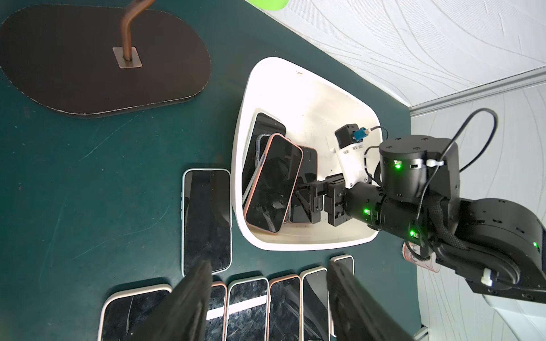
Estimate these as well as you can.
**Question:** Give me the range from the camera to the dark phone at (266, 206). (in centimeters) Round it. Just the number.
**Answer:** 30

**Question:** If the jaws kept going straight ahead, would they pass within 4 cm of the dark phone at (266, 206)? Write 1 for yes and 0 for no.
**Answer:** 0

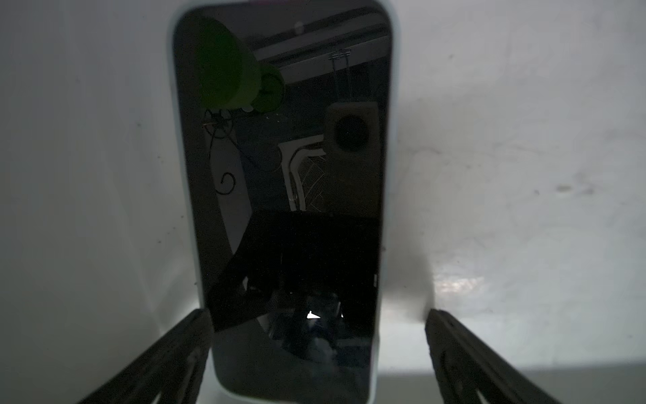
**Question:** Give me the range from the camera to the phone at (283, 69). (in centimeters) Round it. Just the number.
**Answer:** 8

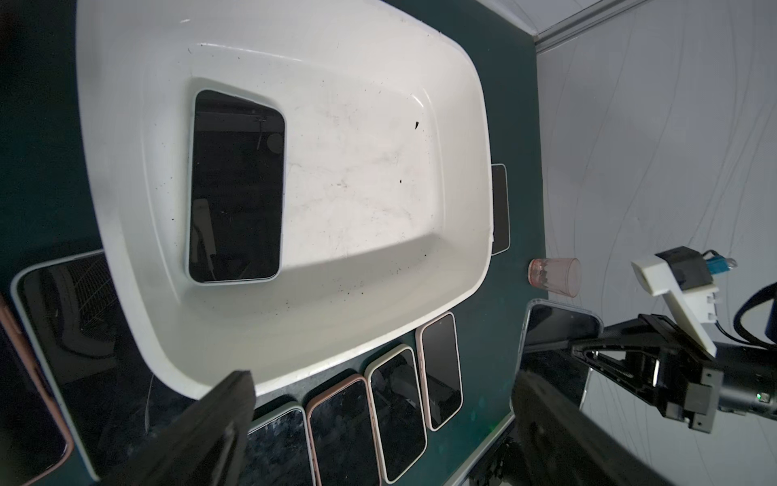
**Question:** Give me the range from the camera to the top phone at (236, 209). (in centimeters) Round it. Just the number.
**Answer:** 23

